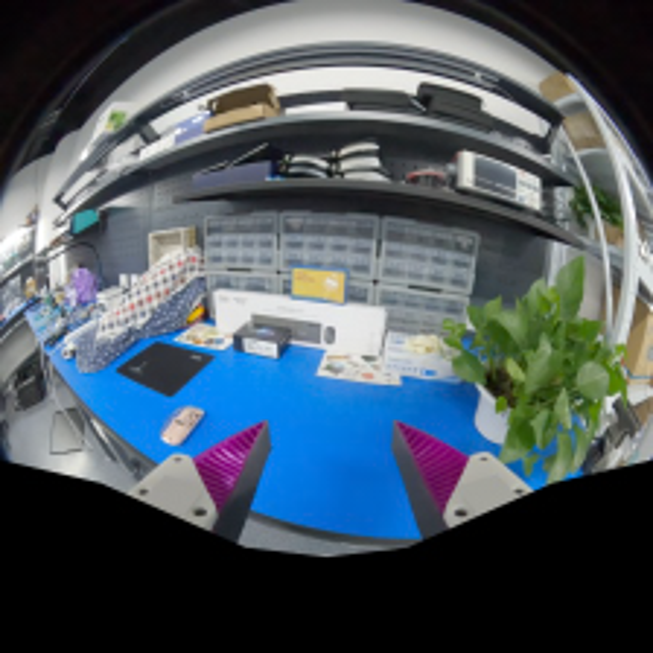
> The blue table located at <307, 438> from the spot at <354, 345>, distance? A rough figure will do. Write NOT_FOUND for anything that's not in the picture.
Straight line: 0.35m.
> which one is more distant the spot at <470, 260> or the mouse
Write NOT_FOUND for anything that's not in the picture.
The spot at <470, 260> is farther.
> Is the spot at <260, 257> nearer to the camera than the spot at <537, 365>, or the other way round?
The spot at <537, 365>, I think.
